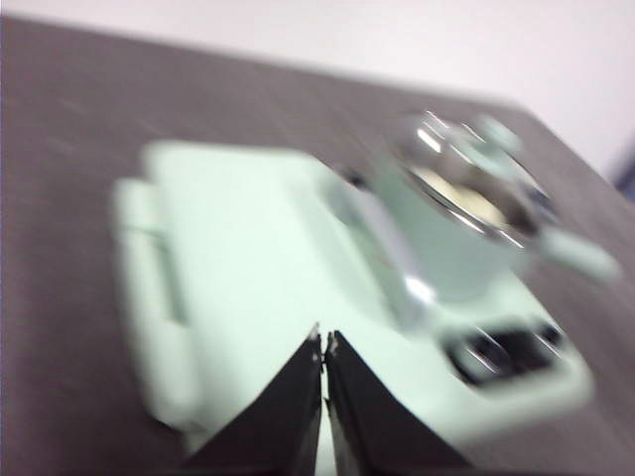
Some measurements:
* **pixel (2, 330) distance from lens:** 30 cm
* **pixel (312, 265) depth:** 32 cm
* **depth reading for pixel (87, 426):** 28 cm
